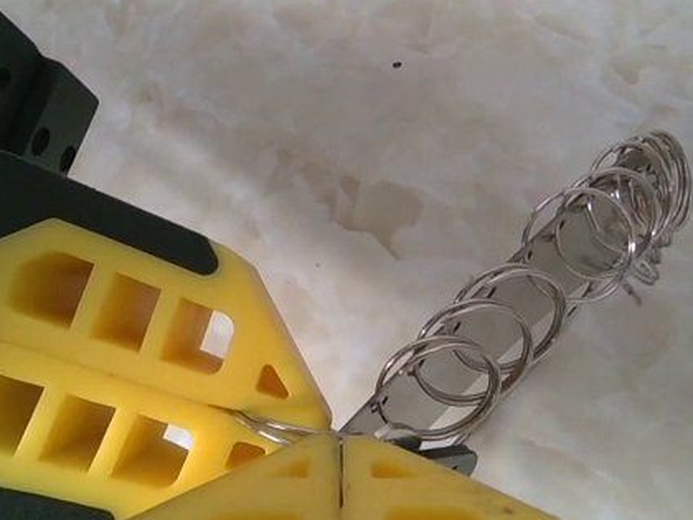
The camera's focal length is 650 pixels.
**Question:** Depth check: which is nearer the camera, the point at (261, 510) or the point at (236, 159)? Tell me briefly.
**Answer:** The point at (261, 510) sits closer.

**Question:** The point at (246, 73) from the point at (236, 304), distance? Round it. Tell me briefly.
**Answer:** Roughly 9 inches.

**Question:** Of the point at (279, 47) and the point at (236, 304), which lies nearer to the camera? Tell me briefly.
**Answer:** The point at (236, 304).

**Question:** Find the distance between the point at (261, 510) and the point at (236, 159). Round it. Tell me briefly.
**Answer:** It's about 9 inches.

**Question:** Tell me how far into the scene the point at (259, 78) sits, measured from the camera. Round it. Tell me briefly.
**Answer:** Around 12 inches.

**Question:** I want to know how far the point at (246, 73) is from the camera. Round it. Tell me briefly.
**Answer:** 12 inches or so.

**Question:** what is distance of the point at (42, 268) to the camera
Round it. Tell me briefly.
**Answer:** Looks like 4 inches.

